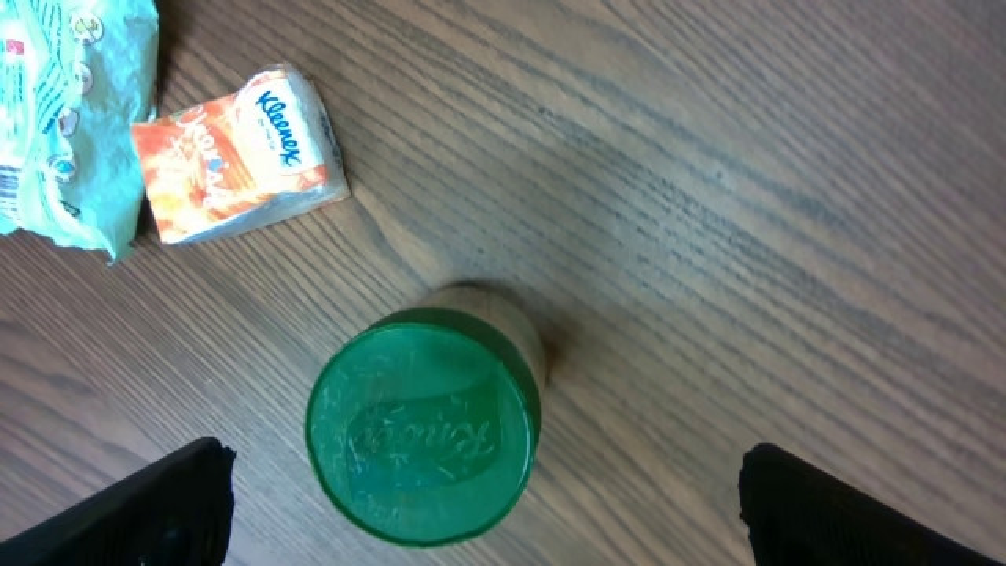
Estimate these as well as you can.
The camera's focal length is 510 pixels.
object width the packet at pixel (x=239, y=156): 51 millimetres
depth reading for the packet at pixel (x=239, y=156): 193 millimetres
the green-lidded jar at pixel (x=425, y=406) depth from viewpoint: 134 millimetres
